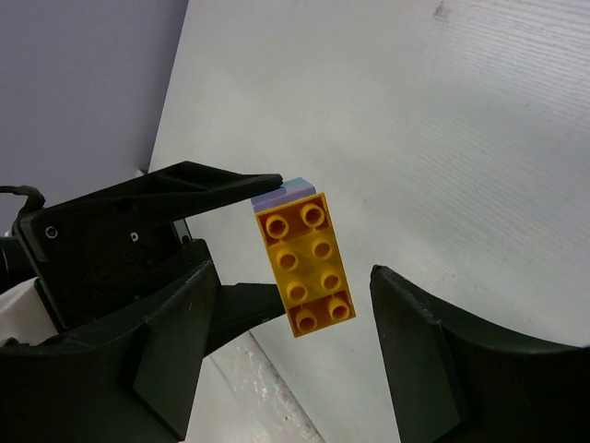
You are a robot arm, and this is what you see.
The surface at (499, 45) and the surface at (481, 180) sit about 10.3 cm from each other.
In the real scene, the surface at (394, 386) and the surface at (562, 322) are separated by 21.1 cm, point to point.
The actual distance between the surface at (121, 253) and the surface at (511, 74) is close to 29.8 cm.
Along the camera's viewing axis, the surface at (562, 322) is 25.2 cm out.
The nearer to the camera, of the surface at (418, 396) and the surface at (511, 74), is the surface at (418, 396).
Along the camera's viewing axis, the surface at (481, 180) is 28.8 cm out.
In camera coordinates, the surface at (499, 45) has a depth of 27.6 cm.
The camera sees the surface at (121, 253) at a depth of 20.2 cm.
